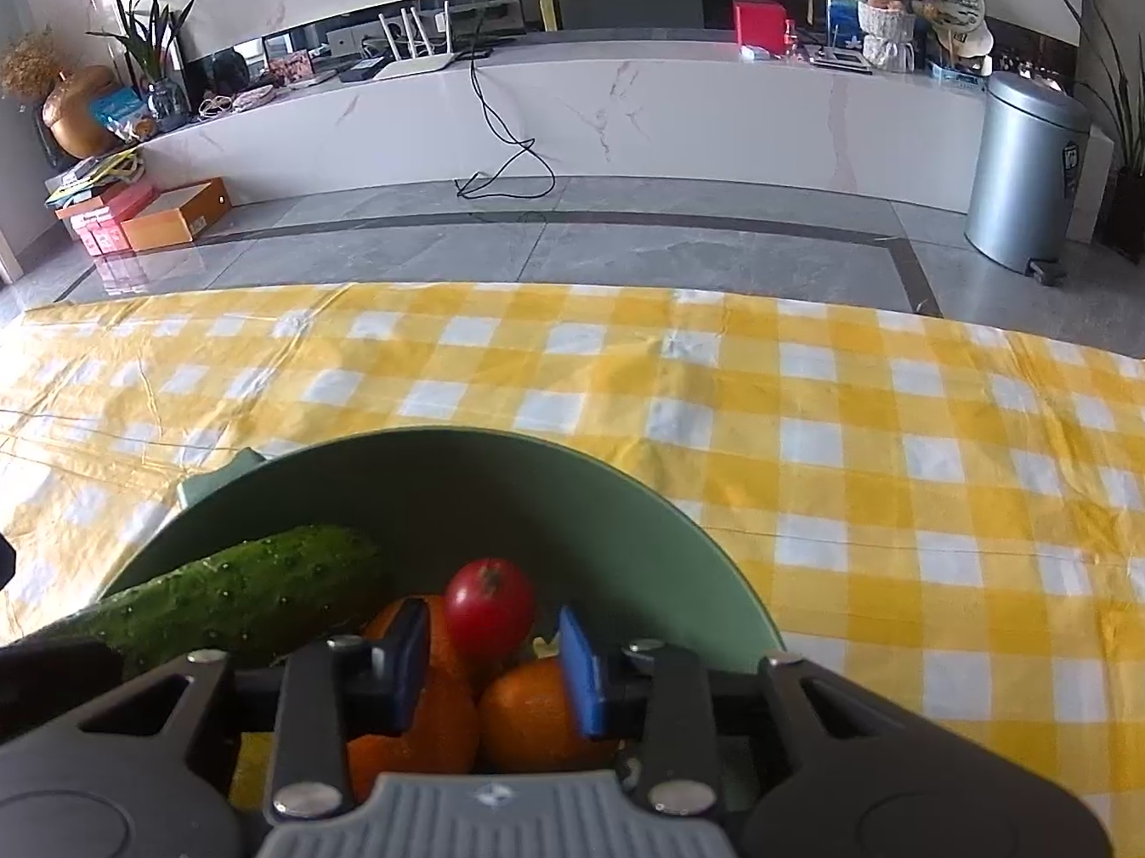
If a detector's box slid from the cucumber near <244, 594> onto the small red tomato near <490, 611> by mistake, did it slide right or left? Right.
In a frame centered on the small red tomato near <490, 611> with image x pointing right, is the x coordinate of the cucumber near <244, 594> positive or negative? Negative.
